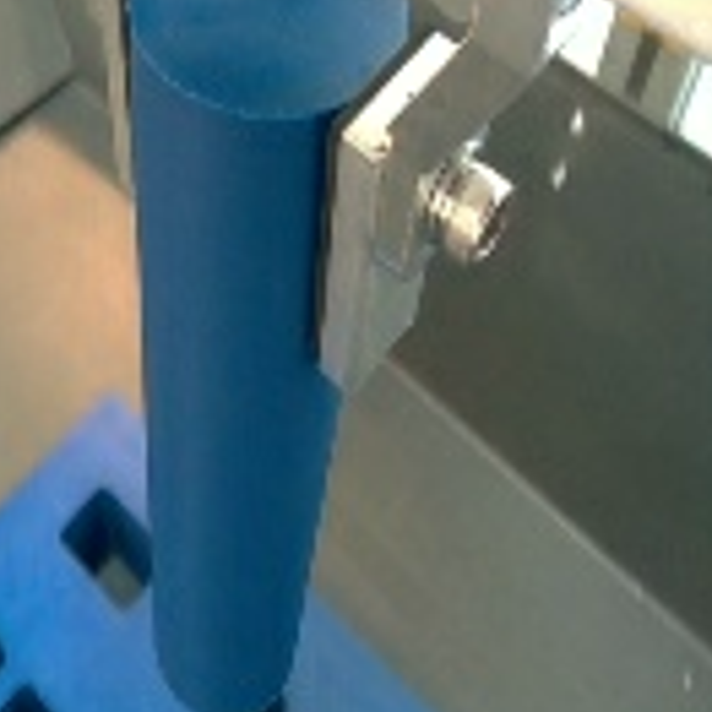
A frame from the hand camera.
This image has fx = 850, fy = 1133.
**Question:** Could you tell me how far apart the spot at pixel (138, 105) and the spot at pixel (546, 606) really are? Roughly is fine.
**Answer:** 352 mm or so.

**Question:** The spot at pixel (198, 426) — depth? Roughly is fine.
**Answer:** The camera is 147 mm from the spot at pixel (198, 426).

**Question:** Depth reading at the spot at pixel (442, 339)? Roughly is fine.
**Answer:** It's roughly 455 mm from the lens.

